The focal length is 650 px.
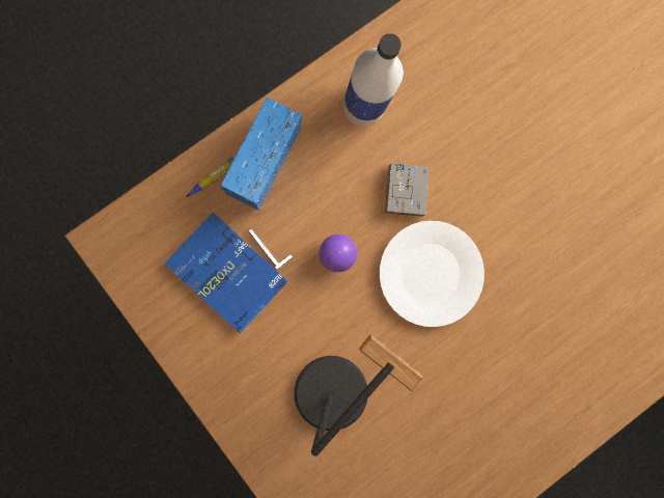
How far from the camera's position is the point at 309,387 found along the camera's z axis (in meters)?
1.125

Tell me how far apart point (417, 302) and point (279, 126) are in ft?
1.284

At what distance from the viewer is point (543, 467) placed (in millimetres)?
1163

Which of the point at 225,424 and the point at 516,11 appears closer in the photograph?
the point at 225,424

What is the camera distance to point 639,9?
1222 millimetres

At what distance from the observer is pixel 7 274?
6.296ft

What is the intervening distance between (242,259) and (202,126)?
3.173 feet

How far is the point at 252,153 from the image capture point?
1.055 meters

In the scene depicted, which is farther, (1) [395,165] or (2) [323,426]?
(1) [395,165]

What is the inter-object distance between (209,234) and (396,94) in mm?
421

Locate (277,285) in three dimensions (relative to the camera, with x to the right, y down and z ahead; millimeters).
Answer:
(-95, 64, 1132)

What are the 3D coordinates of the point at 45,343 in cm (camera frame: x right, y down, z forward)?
(-84.4, 27.9, 191.6)

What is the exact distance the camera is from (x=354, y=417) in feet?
3.698

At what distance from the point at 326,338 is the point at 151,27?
1300mm

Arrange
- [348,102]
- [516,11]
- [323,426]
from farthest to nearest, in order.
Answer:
[516,11] → [348,102] → [323,426]

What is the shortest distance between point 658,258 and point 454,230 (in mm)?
387

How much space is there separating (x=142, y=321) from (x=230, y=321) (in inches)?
6.05

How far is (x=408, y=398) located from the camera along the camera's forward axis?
1153 millimetres

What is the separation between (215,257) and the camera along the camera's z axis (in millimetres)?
1128

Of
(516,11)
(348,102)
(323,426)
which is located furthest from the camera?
(516,11)

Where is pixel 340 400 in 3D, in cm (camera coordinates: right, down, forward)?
(1.5, 26.3, 112.7)

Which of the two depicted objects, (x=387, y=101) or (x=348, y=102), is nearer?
(x=387, y=101)

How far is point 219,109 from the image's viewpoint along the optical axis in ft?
6.522
